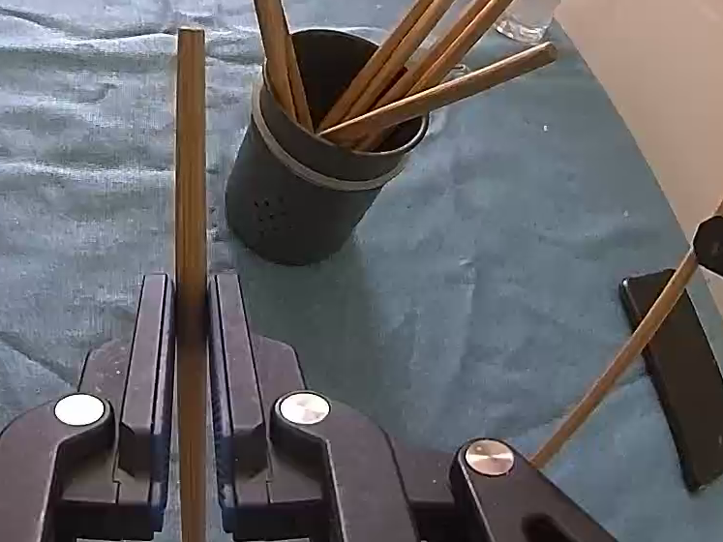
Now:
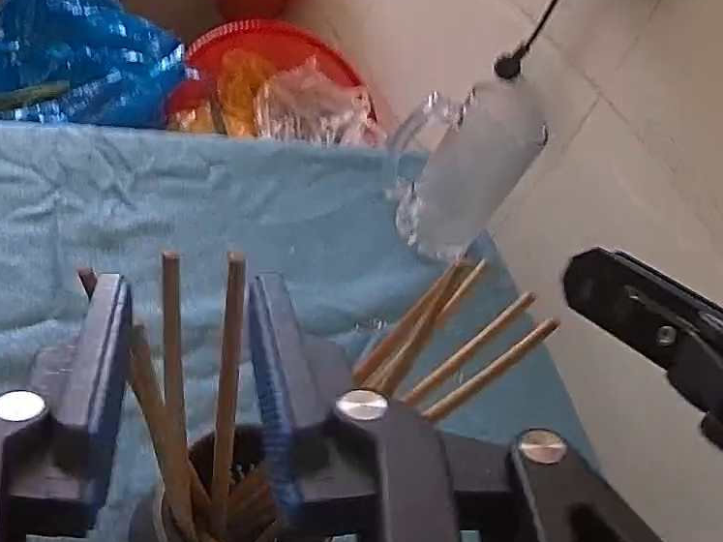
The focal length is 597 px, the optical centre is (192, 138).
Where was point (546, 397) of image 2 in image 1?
[629, 166]
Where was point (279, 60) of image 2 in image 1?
out of view
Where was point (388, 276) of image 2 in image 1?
hidden
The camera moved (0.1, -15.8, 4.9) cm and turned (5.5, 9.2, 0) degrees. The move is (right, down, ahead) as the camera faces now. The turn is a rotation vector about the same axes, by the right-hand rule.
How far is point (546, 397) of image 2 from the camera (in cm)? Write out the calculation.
Match in image 1: (629, 166)
Lens distortion: too large to triangulate
Depth by eye: about 41.4 cm
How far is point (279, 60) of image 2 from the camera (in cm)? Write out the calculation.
Match in image 1: out of view, so can't triangulate
Depth by eye: about 96.2 cm
